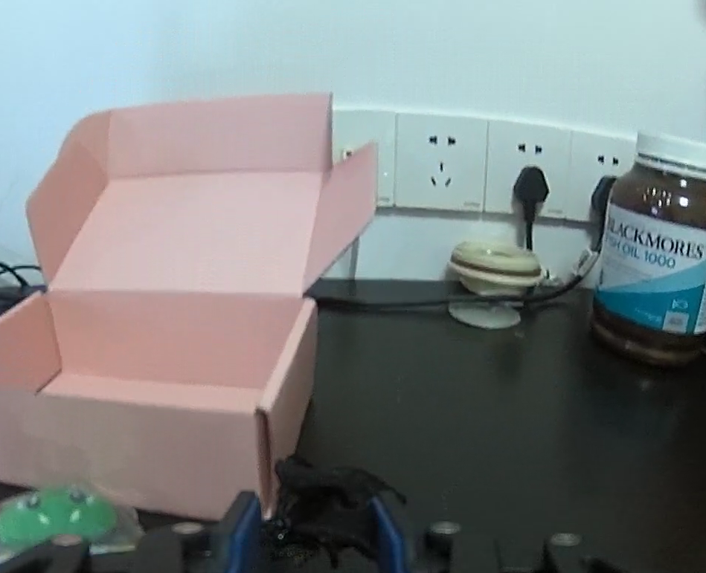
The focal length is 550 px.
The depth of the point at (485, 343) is 38.8 centimeters.
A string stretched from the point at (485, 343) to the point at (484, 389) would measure 6.8 centimeters.
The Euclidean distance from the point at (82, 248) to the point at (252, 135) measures 13.6 centimeters.
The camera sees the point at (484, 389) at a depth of 32.5 centimeters.
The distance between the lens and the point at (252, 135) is 36.6 centimeters.
